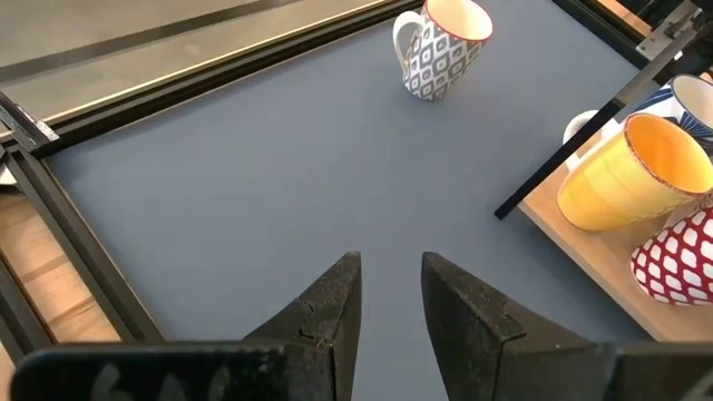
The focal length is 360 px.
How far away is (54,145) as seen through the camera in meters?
0.319

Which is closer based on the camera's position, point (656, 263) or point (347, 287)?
point (347, 287)

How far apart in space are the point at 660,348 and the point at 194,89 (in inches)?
17.02

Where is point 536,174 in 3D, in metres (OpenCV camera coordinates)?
(0.171, -0.029, 0.348)

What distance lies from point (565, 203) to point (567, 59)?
0.369 m

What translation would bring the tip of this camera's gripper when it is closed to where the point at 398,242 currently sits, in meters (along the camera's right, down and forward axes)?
(0.029, 0.020, 0.259)

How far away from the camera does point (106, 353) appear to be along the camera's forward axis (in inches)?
1.38

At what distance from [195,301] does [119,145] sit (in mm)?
174

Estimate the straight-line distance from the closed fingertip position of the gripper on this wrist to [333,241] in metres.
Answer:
0.246

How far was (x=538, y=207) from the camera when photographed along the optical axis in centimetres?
37.4

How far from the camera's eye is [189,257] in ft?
1.027

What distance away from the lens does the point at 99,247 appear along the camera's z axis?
11.46 inches

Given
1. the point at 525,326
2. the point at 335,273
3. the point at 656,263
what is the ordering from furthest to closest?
1. the point at 656,263
2. the point at 335,273
3. the point at 525,326

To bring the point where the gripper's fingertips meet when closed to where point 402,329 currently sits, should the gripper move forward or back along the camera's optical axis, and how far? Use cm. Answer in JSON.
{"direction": "forward", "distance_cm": 21.8}

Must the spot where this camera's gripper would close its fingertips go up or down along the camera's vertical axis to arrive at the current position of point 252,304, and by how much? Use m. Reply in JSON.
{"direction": "down", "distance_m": 0.067}

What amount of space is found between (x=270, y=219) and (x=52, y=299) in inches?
6.92

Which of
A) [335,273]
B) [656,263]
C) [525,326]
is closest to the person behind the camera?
[525,326]

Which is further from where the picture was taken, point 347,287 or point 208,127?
point 208,127

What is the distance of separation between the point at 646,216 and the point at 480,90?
272mm

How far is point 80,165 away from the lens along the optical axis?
12.89 inches

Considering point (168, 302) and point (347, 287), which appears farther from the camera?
point (168, 302)

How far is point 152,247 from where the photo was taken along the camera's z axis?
0.309 meters

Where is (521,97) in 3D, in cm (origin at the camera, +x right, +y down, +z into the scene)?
(23.9, -15.7, 52.8)

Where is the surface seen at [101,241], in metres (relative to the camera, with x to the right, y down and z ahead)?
(-0.217, 0.031, 0.301)

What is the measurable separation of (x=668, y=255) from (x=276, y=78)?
438 millimetres

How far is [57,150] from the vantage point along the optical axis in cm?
32.5

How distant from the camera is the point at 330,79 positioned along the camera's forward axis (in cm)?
45.2
